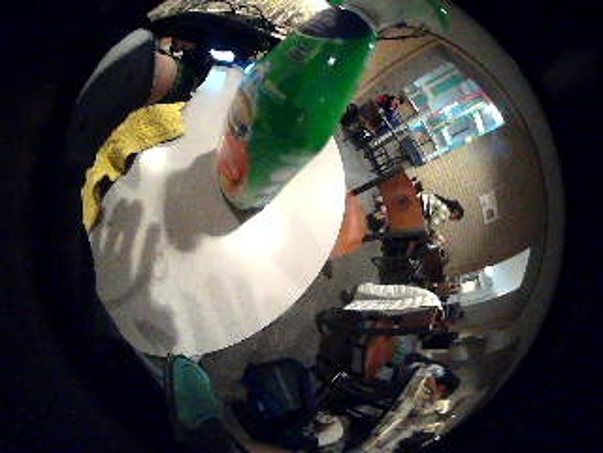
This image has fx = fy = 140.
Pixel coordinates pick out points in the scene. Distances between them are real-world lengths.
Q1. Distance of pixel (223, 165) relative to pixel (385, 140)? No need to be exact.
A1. about 3687 mm

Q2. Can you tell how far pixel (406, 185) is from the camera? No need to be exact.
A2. about 781 mm

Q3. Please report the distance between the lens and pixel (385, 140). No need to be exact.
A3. about 2751 mm

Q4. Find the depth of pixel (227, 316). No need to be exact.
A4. about 125 mm

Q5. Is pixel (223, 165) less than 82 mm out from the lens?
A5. no

